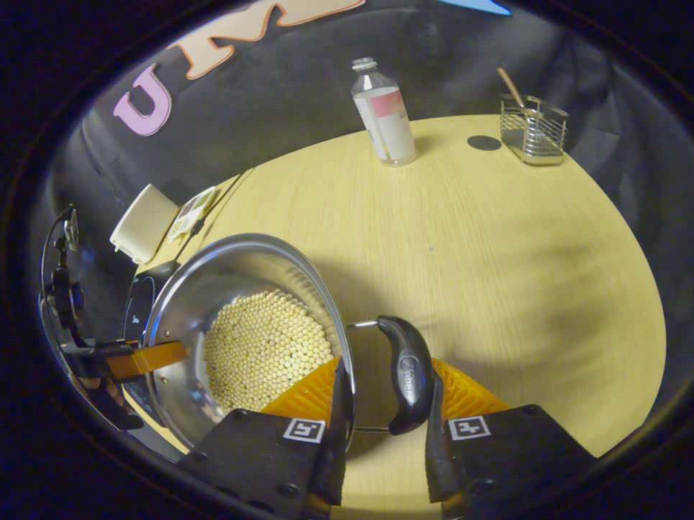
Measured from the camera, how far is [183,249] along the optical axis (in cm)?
44.7

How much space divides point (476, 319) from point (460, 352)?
0.115ft

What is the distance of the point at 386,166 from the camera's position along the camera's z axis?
1.066 ft

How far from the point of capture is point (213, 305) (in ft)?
0.804

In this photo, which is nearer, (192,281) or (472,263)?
(472,263)

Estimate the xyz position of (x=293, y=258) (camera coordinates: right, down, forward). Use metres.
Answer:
(-0.040, -0.002, 0.167)

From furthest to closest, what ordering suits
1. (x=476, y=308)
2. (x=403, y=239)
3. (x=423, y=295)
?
1. (x=403, y=239)
2. (x=423, y=295)
3. (x=476, y=308)

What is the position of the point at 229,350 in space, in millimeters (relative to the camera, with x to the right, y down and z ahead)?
(-138, 113, 221)

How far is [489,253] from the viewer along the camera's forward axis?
0.191 metres

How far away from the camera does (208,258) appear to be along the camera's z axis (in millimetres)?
216

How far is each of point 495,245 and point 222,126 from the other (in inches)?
23.72

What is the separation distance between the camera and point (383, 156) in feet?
1.007

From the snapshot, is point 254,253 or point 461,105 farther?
point 461,105

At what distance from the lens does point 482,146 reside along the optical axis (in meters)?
0.277

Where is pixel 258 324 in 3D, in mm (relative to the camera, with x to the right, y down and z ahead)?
(-96, 76, 224)

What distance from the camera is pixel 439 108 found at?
34.8cm

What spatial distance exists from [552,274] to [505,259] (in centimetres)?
5.3

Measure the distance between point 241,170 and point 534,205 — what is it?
2.105 ft

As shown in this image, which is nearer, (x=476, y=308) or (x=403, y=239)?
(x=476, y=308)

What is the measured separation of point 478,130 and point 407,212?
26.4 centimetres

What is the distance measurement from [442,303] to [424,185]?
0.578 ft

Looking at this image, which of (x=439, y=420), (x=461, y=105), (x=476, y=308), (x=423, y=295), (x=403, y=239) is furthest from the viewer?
(x=461, y=105)

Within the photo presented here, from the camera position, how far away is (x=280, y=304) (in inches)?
8.82
